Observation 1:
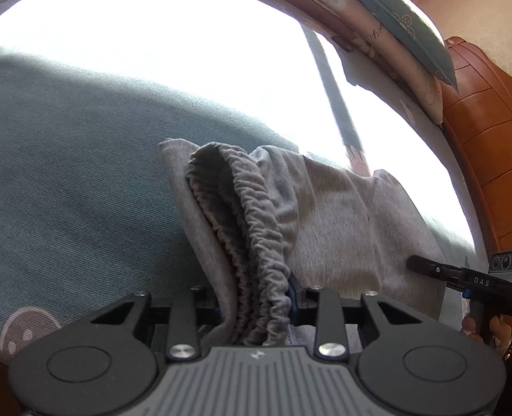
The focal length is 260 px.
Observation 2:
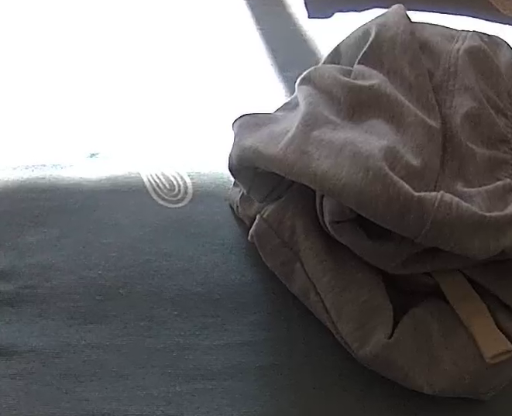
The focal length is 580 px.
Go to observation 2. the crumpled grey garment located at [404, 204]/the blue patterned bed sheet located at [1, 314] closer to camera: the crumpled grey garment
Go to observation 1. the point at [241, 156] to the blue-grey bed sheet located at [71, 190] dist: 11.7cm
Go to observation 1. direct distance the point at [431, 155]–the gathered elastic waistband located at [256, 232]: 77.2cm
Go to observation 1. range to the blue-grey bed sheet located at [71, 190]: 13.7cm
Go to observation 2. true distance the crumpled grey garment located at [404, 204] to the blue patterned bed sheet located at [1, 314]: 23.9cm
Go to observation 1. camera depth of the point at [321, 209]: 19.2cm
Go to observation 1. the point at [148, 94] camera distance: 19.9cm
